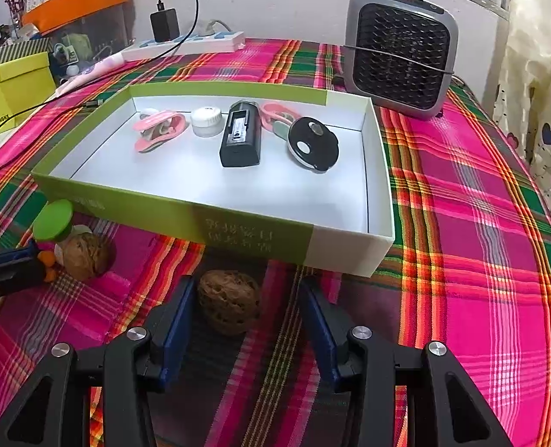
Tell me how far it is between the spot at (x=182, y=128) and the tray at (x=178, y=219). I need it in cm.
Looks like 12.1 centimeters.

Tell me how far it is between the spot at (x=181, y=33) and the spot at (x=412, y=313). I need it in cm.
Looks like 70.3 centimeters.

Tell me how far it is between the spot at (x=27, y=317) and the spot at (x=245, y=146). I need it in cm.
Looks like 18.7 centimeters.

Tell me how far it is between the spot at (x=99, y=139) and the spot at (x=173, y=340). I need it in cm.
Looks like 21.6 centimeters.

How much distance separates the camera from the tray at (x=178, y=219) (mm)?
Around 129 millimeters.

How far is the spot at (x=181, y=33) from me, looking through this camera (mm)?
Somewhere near 499 millimeters.

